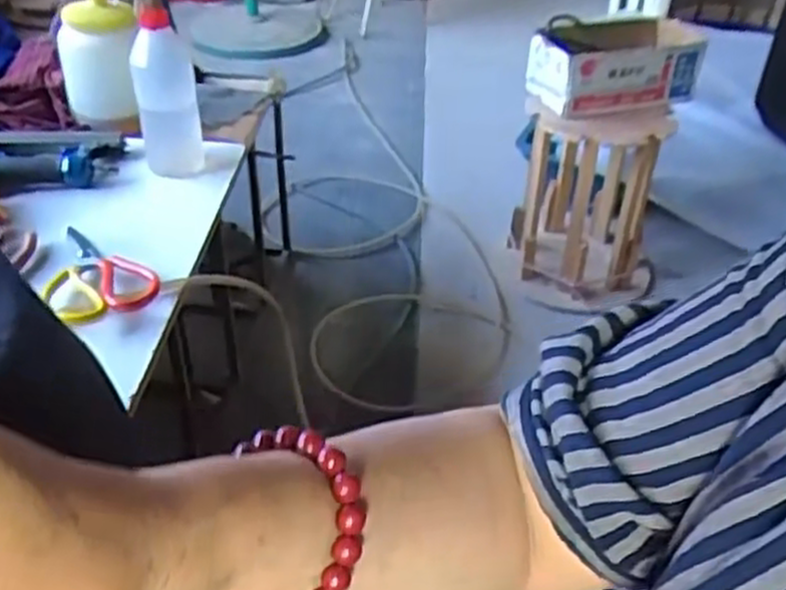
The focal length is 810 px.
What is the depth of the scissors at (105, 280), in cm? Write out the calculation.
Edges: (67, 234), (161, 284)
Real size parallel to the image plane ≈ 10.4 cm
Size in pixels = √((161 - 67)² + (284 - 234)²) = 106 px
Depth = focal length × real size / size in pixels = 810 × 10.4 / 106 = 79.5 cm
